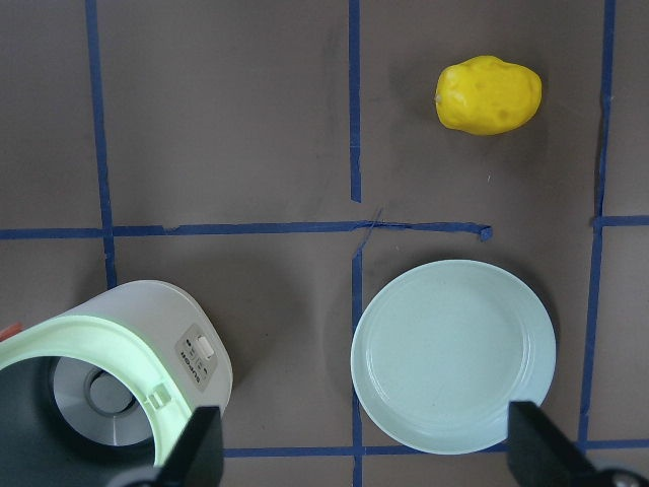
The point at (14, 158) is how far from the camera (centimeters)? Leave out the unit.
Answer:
44.9
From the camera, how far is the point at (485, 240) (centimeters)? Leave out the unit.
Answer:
46.3
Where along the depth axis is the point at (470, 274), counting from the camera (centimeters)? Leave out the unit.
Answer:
45.4
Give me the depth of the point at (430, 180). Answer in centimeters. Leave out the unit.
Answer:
45.4
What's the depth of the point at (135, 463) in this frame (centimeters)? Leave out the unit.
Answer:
41.3
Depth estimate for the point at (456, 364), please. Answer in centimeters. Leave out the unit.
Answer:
47.5
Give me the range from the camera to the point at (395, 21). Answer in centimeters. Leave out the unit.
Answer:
43.1
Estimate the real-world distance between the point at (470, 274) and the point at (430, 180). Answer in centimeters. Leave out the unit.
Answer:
9.9
